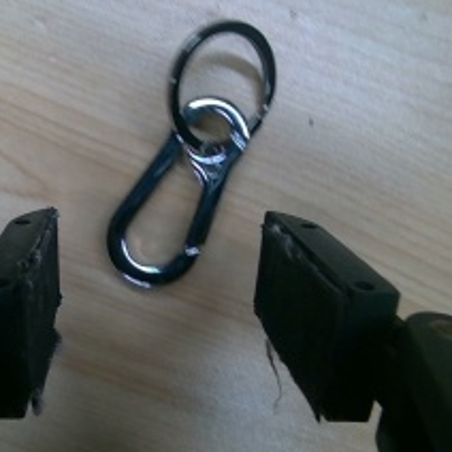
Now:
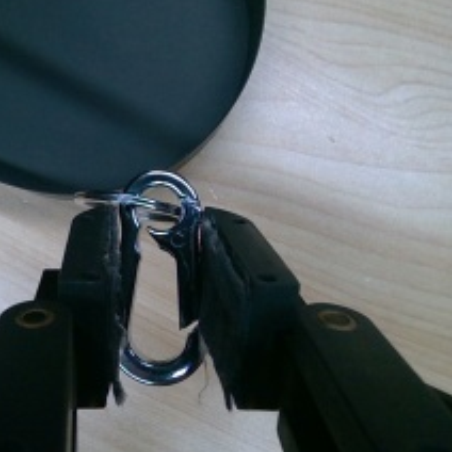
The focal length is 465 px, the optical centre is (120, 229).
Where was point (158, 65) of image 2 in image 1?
out of view
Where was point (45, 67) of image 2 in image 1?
out of view
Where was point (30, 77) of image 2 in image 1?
out of view
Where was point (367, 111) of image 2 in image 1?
out of view
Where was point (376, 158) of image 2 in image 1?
out of view
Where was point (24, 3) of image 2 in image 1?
out of view
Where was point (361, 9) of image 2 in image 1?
out of view
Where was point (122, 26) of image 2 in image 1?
out of view
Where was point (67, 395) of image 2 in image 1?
on the gripper
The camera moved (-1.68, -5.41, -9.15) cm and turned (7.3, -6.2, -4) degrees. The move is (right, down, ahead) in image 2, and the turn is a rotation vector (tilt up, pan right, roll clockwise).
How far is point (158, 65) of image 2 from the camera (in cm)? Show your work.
Same point in image 1: out of view, so can't triangulate
Depth by eye: about 21.3 cm
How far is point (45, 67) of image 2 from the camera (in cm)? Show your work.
Same point in image 1: out of view, so can't triangulate
Depth by eye: about 21.8 cm
